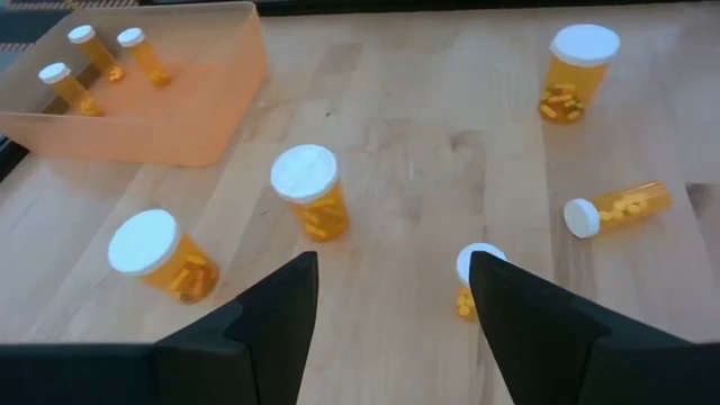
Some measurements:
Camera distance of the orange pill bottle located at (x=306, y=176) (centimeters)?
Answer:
23.6 cm
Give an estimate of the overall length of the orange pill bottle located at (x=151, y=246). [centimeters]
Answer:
7.5 cm
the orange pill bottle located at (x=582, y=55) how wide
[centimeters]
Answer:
4.2 cm
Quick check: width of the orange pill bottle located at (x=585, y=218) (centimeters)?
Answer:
2.2 cm
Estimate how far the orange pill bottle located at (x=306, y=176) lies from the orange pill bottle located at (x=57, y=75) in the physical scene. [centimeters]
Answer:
32.4 cm
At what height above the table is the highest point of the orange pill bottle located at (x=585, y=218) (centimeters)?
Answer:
2.5 cm
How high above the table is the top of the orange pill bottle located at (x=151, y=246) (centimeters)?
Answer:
6.5 cm
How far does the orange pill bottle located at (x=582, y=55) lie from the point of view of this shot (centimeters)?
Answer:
26.6 cm
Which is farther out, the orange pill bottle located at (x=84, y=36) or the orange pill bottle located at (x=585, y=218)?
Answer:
The orange pill bottle located at (x=84, y=36)
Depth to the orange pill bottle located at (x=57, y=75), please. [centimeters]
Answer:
36.7 cm
